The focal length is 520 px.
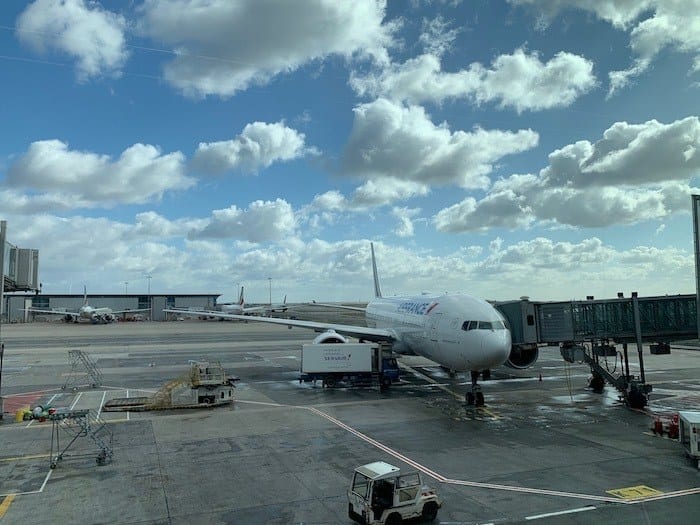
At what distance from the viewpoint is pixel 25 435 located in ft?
68.6

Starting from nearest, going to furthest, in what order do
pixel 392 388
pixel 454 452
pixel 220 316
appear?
pixel 454 452 < pixel 392 388 < pixel 220 316

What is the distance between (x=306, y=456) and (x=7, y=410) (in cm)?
1759

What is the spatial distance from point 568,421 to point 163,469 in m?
16.9

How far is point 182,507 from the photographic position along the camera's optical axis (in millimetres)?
12914

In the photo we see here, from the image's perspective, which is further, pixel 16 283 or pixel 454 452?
pixel 16 283

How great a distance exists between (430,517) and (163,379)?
28231 millimetres

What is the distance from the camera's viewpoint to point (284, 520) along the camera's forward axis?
39.4 ft

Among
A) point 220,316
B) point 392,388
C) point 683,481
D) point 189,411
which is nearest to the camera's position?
point 683,481

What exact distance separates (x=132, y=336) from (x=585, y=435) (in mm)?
71457

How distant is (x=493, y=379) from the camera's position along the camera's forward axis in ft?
118

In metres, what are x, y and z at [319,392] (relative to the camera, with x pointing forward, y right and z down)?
(30.58, -1.79, 7.64)

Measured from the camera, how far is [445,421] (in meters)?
22.7

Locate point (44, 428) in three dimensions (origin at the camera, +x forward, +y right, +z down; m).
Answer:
(22.22, -13.04, 7.09)

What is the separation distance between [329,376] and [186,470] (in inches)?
633

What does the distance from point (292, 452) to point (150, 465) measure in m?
4.57

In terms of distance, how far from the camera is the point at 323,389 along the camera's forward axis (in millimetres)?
31531

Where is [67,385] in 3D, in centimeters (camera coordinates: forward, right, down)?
(3372, -1831, 797)

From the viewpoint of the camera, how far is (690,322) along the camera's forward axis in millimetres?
27906

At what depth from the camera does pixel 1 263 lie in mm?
20484

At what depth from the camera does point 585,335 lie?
88.4 feet

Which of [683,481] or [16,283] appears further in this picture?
[16,283]

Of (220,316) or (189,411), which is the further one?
(220,316)
